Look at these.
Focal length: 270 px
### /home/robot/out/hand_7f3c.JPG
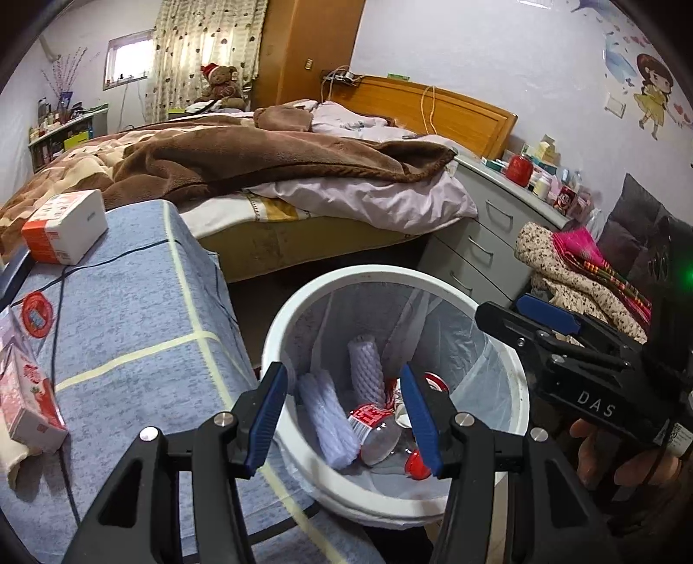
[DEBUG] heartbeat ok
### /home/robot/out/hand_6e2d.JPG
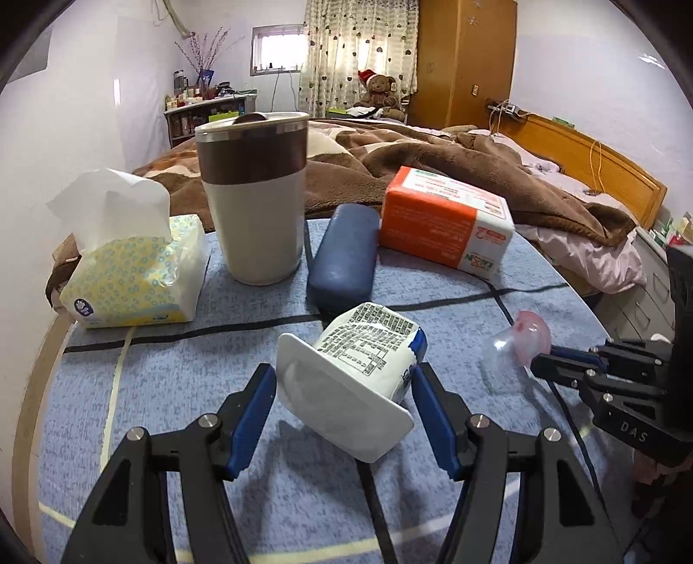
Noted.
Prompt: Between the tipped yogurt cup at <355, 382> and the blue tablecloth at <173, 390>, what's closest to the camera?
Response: The tipped yogurt cup

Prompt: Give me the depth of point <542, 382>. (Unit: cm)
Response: Approximately 15.9 centimetres

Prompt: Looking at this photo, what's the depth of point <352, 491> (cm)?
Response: Approximately 11.1 centimetres

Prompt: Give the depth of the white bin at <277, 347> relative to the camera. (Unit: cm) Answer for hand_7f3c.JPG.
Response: Approximately 19.0 centimetres

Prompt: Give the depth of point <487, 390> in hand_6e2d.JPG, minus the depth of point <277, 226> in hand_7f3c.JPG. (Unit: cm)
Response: -43.1 centimetres

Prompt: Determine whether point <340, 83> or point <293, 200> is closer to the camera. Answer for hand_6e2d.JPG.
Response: Point <293, 200>

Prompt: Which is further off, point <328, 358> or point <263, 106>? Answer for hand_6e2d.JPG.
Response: Point <263, 106>

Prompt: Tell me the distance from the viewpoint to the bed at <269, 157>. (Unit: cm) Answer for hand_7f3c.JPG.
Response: Approximately 53.5 centimetres

